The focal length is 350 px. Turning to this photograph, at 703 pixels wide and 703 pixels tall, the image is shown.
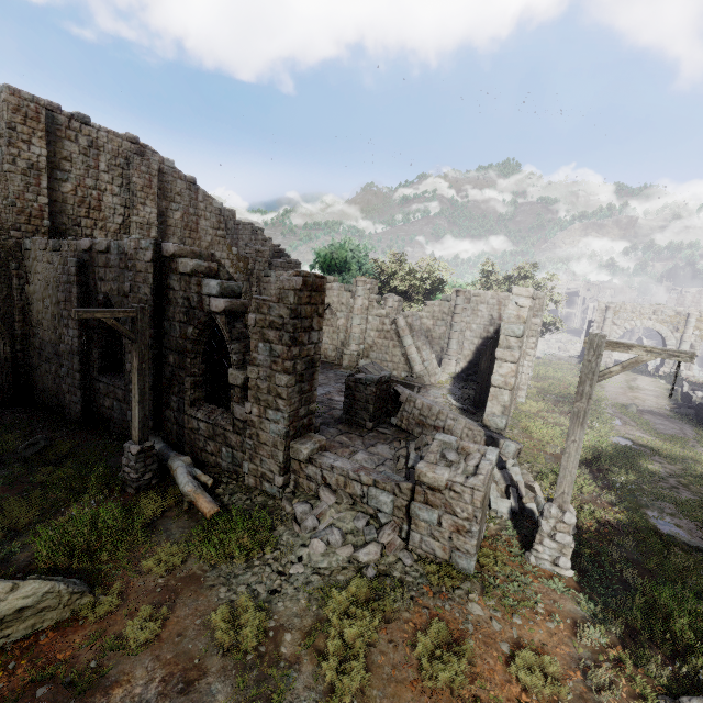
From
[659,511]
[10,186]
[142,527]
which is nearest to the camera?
[142,527]

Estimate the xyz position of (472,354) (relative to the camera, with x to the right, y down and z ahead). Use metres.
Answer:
(8.71, 0.20, 25.22)

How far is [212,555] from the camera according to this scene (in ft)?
22.0

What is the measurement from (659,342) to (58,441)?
72.4m

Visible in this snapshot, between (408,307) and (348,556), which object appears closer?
(348,556)

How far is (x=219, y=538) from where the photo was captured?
6922 millimetres

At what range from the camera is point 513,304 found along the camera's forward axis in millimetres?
13789

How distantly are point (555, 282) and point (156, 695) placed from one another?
8096 cm

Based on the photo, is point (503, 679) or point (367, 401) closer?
point (503, 679)

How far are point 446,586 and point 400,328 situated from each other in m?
16.6

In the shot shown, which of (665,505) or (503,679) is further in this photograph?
(665,505)

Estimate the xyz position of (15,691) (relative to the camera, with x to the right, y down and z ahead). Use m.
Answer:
(-4.33, 4.38, 4.53)

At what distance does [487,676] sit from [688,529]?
7.42 m

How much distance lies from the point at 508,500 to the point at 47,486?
12009 millimetres

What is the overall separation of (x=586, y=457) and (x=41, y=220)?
2461 centimetres

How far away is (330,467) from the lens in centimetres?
851

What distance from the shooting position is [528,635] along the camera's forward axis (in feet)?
18.7

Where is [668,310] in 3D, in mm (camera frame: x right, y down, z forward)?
(27357, -3556, 30344)

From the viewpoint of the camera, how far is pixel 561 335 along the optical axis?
62.9 meters

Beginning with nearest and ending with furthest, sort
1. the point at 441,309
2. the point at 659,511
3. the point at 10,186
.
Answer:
1. the point at 659,511
2. the point at 10,186
3. the point at 441,309

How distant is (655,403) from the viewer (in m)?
20.7

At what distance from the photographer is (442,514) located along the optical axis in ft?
22.7

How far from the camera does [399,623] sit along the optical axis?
224 inches
